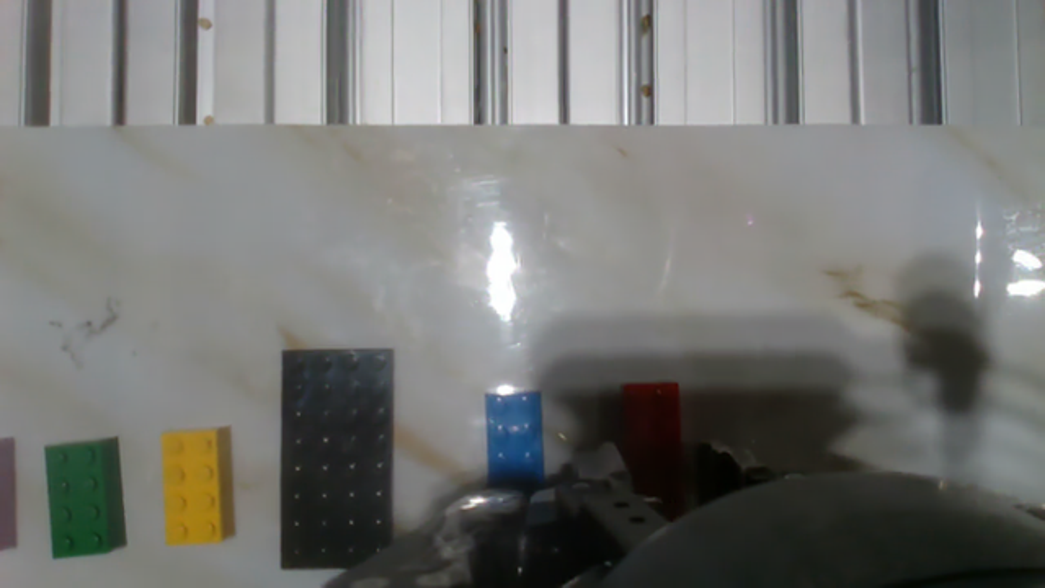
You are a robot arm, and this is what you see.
How long is the yellow brick @ column 195, row 485 from one end to the other in centimeters? -> 3.2
Compute the depth of the yellow brick @ column 195, row 485 in camera coordinates. In centimeters, please. -> 21.2
